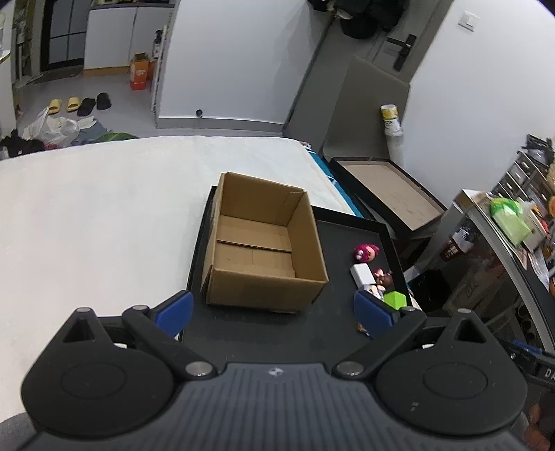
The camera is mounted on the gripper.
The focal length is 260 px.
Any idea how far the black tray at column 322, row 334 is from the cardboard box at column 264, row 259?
roughly 16 centimeters
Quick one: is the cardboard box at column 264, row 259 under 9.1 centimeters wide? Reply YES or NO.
NO
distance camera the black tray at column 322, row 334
roughly 39 centimeters
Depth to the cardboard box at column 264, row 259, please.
roughly 45 centimeters
